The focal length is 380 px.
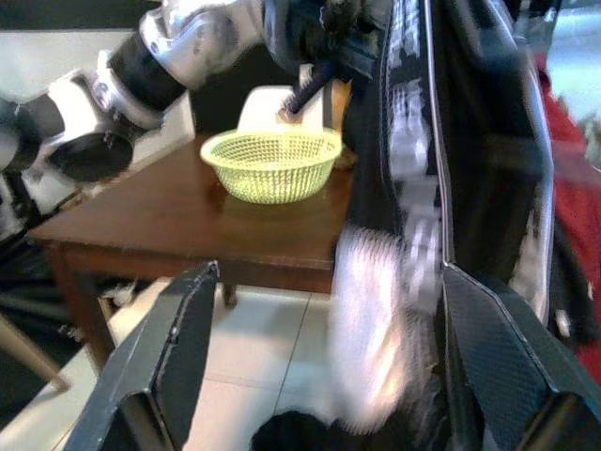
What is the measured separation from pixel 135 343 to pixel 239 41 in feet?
0.786

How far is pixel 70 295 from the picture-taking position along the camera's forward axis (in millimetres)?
708

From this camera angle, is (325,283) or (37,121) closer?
(37,121)

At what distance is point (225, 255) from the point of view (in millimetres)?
617

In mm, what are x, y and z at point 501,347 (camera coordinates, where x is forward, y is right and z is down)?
(80, 43, 27)

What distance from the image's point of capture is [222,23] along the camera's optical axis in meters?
0.253

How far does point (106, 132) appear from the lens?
293 mm

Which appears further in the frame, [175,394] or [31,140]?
[31,140]

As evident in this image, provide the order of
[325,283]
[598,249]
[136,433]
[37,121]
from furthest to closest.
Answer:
[325,283], [598,249], [37,121], [136,433]

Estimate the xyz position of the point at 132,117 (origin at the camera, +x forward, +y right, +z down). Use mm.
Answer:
(295, -128, -78)

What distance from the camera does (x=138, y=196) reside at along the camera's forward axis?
81.3cm

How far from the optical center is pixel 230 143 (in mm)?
855

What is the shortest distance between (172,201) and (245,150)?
0.652 feet

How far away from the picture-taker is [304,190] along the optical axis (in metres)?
0.765

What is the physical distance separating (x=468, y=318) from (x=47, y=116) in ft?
1.001

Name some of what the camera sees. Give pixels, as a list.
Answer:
- brown wooden table (168,236)
- pale green mesh basket (271,164)

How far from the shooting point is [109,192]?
829 mm

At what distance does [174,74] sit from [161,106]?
0.032 metres
